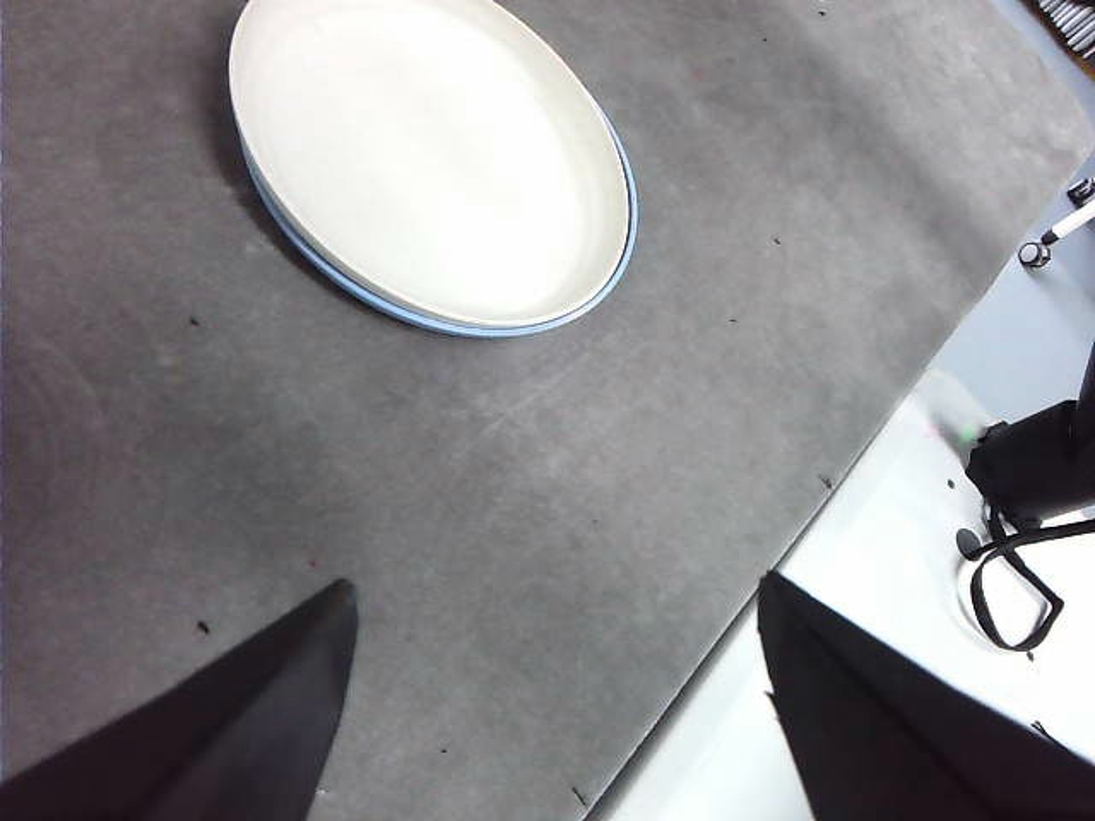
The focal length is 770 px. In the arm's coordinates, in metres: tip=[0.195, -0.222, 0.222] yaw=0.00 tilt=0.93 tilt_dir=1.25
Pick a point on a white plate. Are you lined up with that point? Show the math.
White plate: at (428, 154)
Where the gripper would land if lowered straight down: (356, 739)
Offset right in the image ≈ -0.001 m
Offset up in the image ≈ 0.273 m
Image right, in the arm's axes = (cos(yaw), sin(yaw)) = (cos(0.00), sin(0.00)) = (1.000, 0.000)
Image up, in the arm's axes = (-sin(yaw), cos(yaw)) = (0.000, 1.000)
Move = offset right × image right + offset up × image up = -0.001 × (1.000, 0.000) + 0.273 × (0.000, 1.000) = (-0.001, 0.273) m
Goal = tip + move = (0.195, -0.222) + (-0.001, 0.273) = (0.194, 0.051) m
Length of the move = √((-0.001)² + 0.273²) = 0.273 m
Lined up (within 0.02 m)? 0.273 ≥ 0.02, so no
